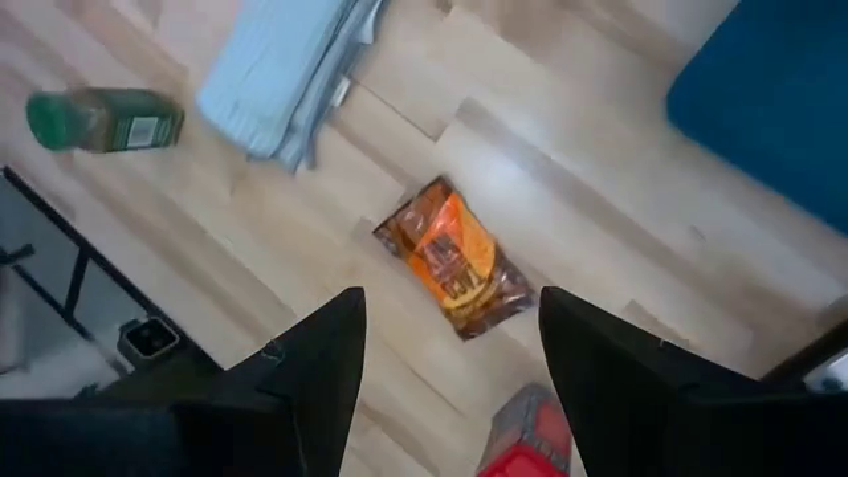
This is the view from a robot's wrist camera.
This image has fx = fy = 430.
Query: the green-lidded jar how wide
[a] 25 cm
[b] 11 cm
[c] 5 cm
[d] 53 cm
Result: c
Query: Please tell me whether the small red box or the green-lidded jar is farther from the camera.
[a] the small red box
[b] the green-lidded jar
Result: b
